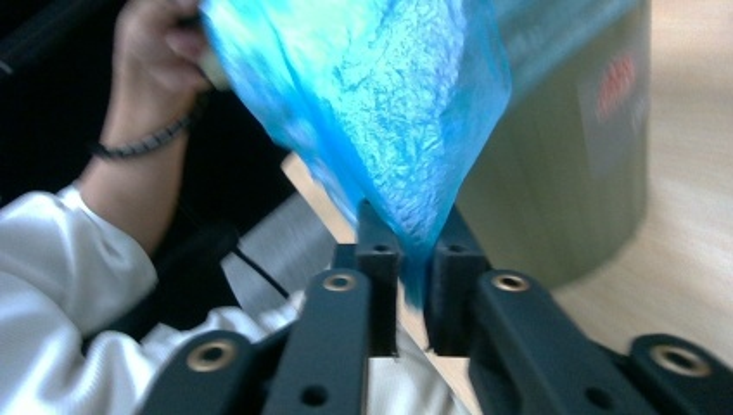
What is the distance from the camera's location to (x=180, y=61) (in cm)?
29.1

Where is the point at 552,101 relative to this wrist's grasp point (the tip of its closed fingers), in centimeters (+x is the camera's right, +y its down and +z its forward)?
(6.1, -4.6, 2.8)

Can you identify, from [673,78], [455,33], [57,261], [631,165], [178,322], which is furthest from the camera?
[178,322]

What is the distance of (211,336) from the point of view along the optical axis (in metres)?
0.060

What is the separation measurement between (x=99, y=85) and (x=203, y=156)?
0.304 metres

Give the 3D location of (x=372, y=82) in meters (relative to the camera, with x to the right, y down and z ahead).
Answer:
(0.002, -0.029, 0.087)

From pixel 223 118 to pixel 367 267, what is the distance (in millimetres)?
1153

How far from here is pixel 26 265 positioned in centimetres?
34.9

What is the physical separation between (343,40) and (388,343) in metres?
0.070

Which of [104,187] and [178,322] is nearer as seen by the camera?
[104,187]

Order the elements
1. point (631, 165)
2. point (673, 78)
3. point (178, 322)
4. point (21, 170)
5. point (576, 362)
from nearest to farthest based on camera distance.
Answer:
1. point (576, 362)
2. point (631, 165)
3. point (673, 78)
4. point (178, 322)
5. point (21, 170)

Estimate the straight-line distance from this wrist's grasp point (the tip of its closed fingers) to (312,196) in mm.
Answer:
339

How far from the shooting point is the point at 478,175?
0.155m

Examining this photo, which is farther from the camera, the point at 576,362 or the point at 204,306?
the point at 204,306

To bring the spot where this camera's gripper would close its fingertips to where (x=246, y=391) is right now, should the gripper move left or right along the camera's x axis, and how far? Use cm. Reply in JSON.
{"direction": "left", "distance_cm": 2.6}

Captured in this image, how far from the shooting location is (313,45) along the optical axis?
0.291 feet

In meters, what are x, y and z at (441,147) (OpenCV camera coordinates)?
(0.018, -0.014, 0.088)

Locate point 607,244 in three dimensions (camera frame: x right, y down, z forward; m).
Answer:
(0.132, 0.021, 0.204)

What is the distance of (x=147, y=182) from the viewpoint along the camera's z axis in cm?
38.4

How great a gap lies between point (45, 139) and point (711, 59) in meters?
1.223

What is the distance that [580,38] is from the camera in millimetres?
131

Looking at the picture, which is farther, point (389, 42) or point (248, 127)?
point (248, 127)

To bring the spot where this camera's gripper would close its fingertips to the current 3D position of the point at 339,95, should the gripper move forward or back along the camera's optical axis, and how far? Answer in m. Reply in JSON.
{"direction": "back", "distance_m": 0.023}

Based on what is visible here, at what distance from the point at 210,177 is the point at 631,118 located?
45.59 inches

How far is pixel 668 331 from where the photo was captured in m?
0.176

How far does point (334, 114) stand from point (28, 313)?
0.374m

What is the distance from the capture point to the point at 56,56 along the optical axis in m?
0.874
